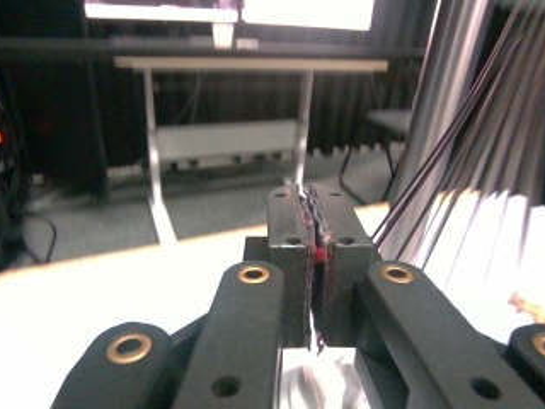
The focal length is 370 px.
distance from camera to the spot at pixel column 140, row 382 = 5.0 centimeters
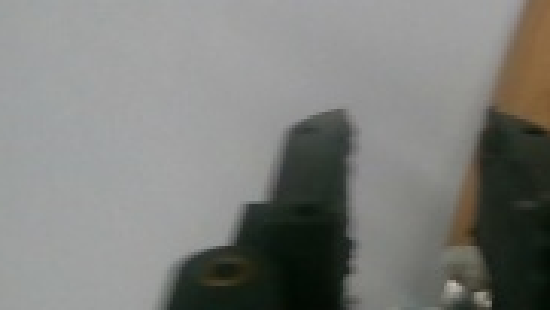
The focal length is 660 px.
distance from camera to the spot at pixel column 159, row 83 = 19.8 centimeters
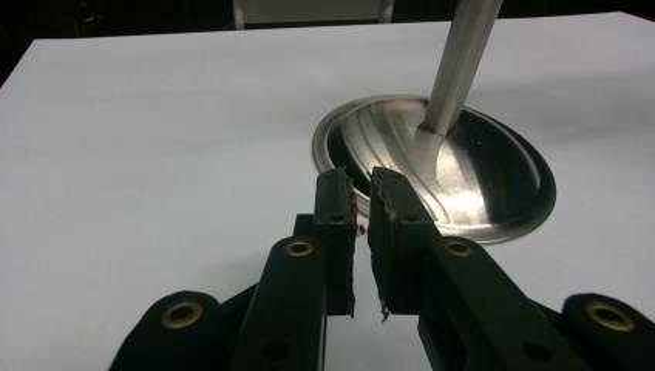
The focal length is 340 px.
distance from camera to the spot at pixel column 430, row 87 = 28.8 centimeters
